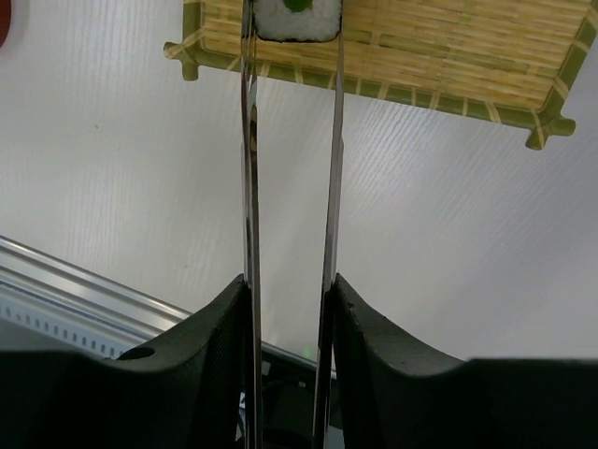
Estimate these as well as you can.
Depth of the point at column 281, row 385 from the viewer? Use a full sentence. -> The picture puts the point at column 281, row 385 at a depth of 37 centimeters.
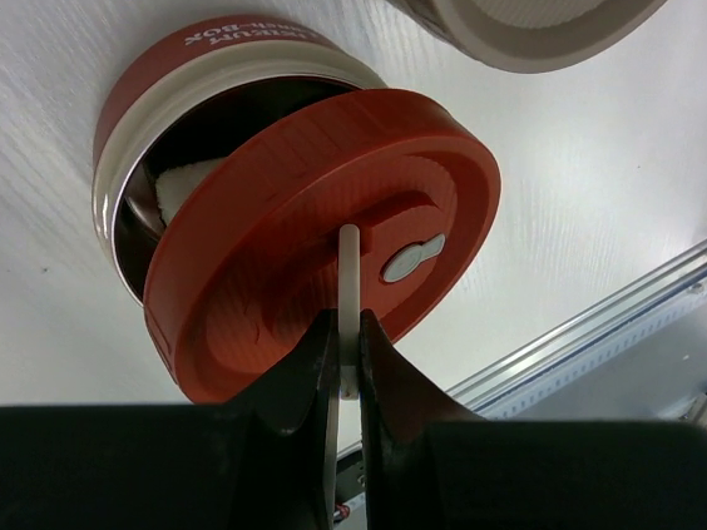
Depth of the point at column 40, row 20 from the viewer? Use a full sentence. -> The picture puts the point at column 40, row 20 at a depth of 15 centimeters.
